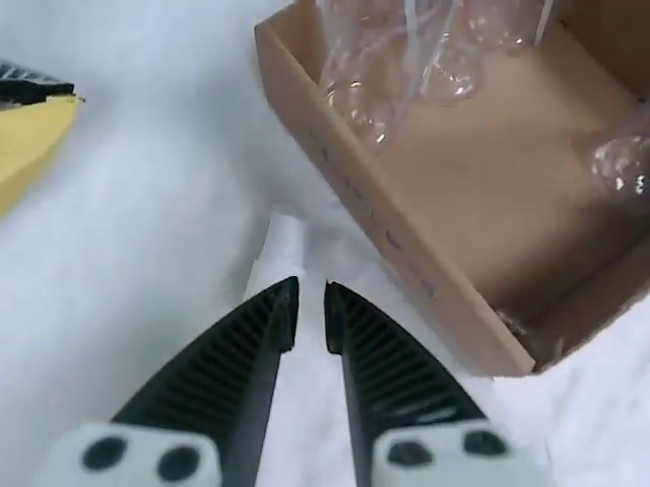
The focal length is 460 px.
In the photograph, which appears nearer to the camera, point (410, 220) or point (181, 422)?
point (181, 422)

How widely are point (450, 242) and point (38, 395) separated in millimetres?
183

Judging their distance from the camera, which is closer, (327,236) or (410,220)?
(410,220)

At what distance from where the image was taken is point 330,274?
20.2 centimetres

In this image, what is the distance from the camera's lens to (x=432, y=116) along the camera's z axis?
22.7 centimetres

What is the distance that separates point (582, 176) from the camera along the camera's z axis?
221 mm

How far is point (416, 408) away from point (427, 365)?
0.050 ft

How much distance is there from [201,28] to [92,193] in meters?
0.101

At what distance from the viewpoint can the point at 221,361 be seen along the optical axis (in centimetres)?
10.1

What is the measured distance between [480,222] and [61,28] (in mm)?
230

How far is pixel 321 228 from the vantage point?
0.207 m

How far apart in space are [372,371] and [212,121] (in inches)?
6.40

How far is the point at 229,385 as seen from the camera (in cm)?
9.5

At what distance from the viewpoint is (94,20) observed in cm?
23.4

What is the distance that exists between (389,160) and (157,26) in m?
0.137

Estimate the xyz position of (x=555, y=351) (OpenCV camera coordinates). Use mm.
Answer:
(72, 35, 150)

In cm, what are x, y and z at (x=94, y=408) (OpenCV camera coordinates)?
(-9.4, 6.5, 18.1)

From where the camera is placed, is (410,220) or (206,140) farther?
(206,140)

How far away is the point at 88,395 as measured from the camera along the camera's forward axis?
18.2 cm

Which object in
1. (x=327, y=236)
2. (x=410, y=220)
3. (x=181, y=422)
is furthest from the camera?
(x=327, y=236)

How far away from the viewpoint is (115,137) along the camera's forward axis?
0.215 meters

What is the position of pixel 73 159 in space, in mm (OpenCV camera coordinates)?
(-119, -39, 211)

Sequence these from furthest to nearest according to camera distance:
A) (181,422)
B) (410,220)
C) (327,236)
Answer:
(327,236)
(410,220)
(181,422)
